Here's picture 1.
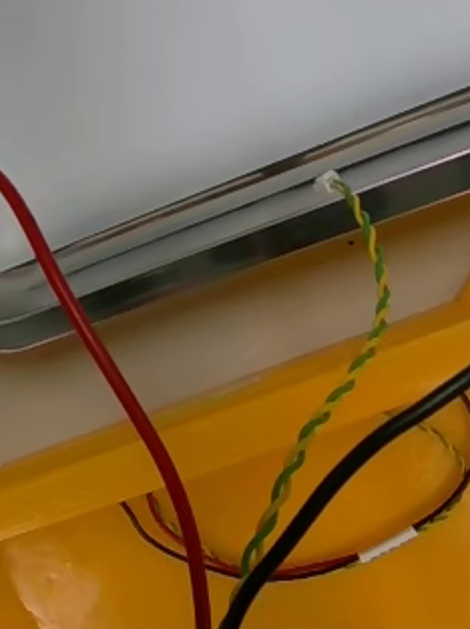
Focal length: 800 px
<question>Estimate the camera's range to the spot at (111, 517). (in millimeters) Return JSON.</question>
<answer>{"result_mm": 295}</answer>
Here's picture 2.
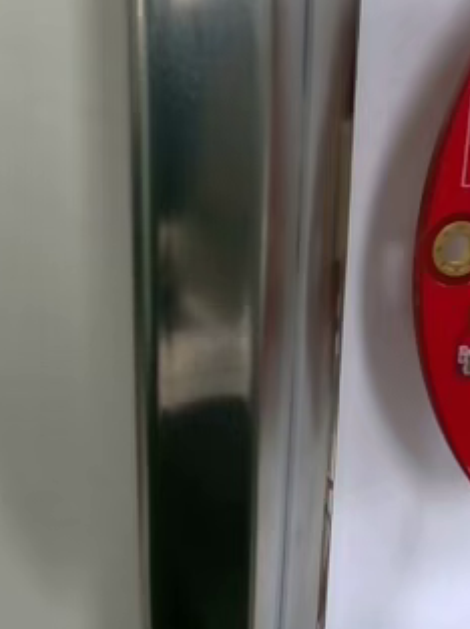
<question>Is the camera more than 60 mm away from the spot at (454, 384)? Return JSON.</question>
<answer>{"result": true}</answer>
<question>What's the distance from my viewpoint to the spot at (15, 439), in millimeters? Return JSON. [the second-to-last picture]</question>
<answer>{"result_mm": 291}</answer>
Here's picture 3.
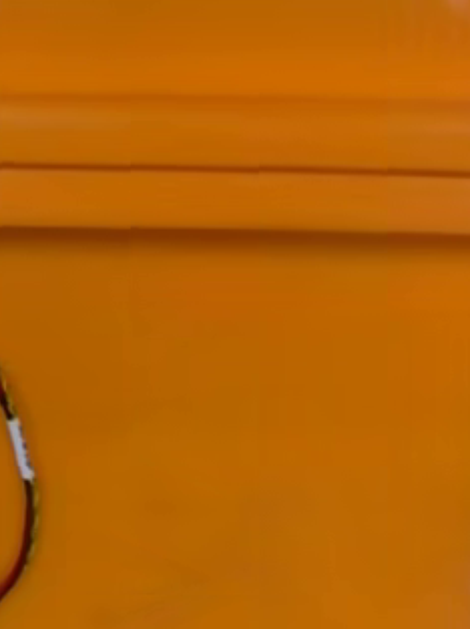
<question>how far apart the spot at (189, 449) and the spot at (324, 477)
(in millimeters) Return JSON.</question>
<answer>{"result_mm": 52}</answer>
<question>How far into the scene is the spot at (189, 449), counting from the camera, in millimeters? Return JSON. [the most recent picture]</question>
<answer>{"result_mm": 296}</answer>
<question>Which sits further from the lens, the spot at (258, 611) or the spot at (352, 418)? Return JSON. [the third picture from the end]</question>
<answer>{"result": "spot at (258, 611)"}</answer>
